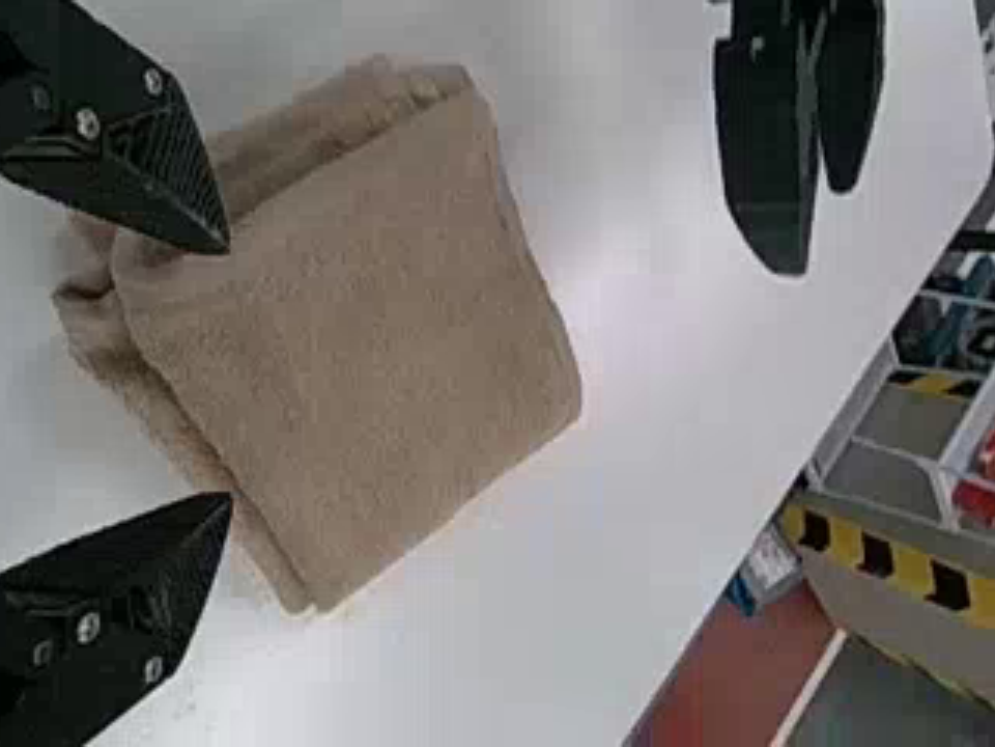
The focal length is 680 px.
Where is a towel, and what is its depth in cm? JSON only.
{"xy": [337, 365], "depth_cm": 29.8}
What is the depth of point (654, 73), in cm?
40.9
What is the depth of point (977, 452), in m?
1.743
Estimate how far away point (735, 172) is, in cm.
23.2
